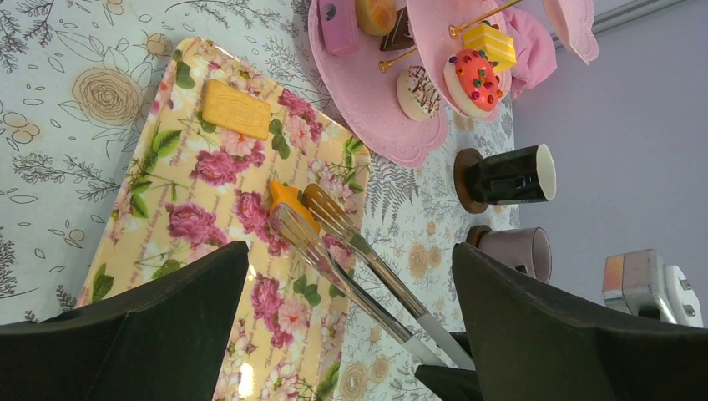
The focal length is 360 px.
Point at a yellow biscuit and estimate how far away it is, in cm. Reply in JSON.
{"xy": [237, 112], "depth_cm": 28.9}
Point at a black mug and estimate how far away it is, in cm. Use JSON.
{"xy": [509, 179], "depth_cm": 50.6}
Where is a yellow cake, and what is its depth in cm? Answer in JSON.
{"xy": [485, 39], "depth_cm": 37.0}
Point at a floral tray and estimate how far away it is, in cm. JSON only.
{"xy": [193, 202], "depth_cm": 26.3}
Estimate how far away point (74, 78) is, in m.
0.223
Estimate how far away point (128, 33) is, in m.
0.248
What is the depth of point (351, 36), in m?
0.365
